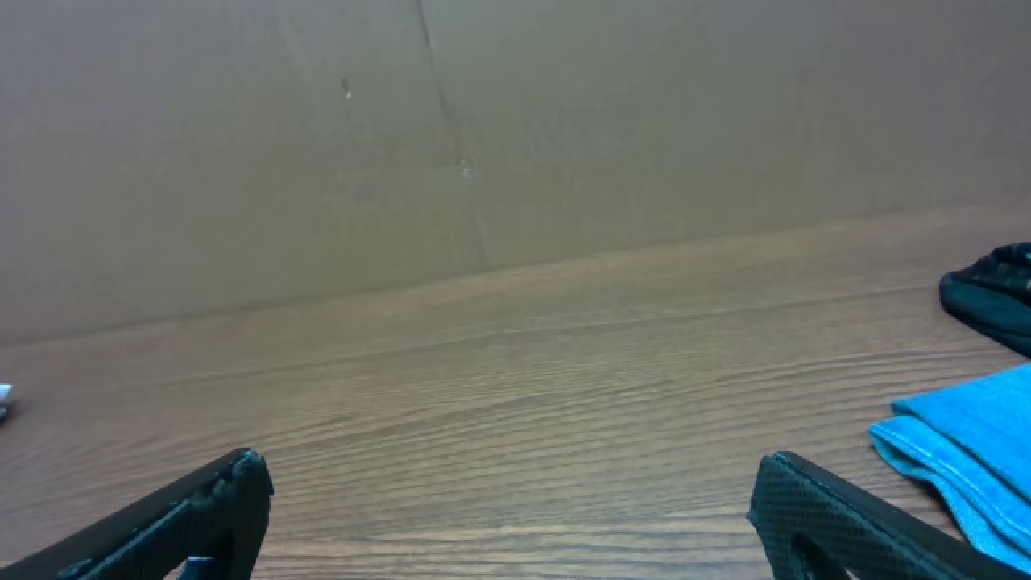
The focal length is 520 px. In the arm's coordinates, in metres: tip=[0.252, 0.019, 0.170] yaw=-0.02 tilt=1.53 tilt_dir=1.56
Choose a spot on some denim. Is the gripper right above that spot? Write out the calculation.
Denim: at (954, 440)
Spot straight below the gripper: below the picture
Offset right in the picture ≈ 0.202 m
Offset up in the picture ≈ 0.138 m
Picture right, in the arm's axes = (cos(yaw), sin(yaw)) = (cos(-0.02), sin(-0.02)) = (1.000, -0.020)
Picture up, in the arm's axes = (-sin(yaw), cos(yaw)) = (0.020, 1.000)
Move = offset right * picture right + offset up * picture up = 0.202 * (1.000, -0.020) + 0.138 * (0.020, 1.000) = (0.205, 0.134) m
New position = tip + move = (0.252, 0.019) + (0.205, 0.134) = (0.457, 0.153) m
Length of the move = sqrt(0.205^2 + 0.134^2) = 0.245 m
Lined up (within 0.02 m)? 0.245 >= 0.02, so no
